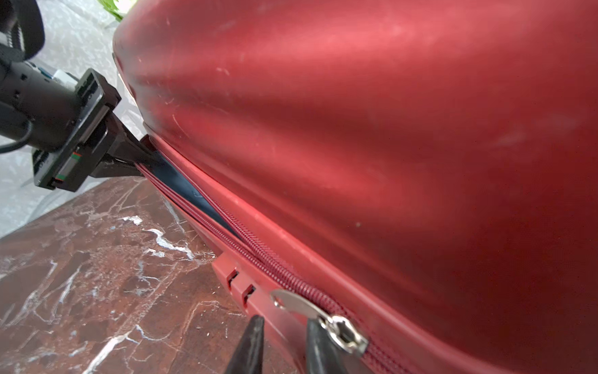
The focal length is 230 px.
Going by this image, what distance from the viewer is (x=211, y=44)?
2.89 inches

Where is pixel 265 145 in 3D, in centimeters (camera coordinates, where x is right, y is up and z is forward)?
(-1.1, 1.2, 7.2)

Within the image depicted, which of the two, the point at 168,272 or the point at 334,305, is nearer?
the point at 334,305

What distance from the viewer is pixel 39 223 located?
1.300ft

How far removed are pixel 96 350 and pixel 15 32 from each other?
260 mm

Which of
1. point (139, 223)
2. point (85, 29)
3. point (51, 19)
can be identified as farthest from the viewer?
point (85, 29)

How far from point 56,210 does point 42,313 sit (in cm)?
27.4

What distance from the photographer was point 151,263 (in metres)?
0.289

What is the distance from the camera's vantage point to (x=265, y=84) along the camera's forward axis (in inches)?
2.39

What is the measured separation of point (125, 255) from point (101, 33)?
508mm

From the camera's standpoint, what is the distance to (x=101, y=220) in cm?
37.9

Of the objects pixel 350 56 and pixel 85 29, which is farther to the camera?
pixel 85 29

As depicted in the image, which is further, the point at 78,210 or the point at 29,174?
the point at 29,174

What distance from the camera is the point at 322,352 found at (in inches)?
2.75

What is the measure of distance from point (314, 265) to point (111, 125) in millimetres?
245

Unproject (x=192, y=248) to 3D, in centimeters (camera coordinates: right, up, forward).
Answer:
(-14.6, -7.8, 30.3)

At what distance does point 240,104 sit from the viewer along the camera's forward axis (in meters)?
0.072

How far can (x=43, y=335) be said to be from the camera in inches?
8.88

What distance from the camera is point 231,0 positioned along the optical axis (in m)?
0.062

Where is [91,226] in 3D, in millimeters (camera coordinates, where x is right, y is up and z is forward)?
(-360, -63, 371)

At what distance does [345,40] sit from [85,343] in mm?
332

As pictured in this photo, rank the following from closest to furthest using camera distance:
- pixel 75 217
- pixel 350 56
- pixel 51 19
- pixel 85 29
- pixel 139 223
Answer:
pixel 350 56 < pixel 139 223 < pixel 75 217 < pixel 51 19 < pixel 85 29

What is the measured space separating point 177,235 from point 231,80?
0.317m
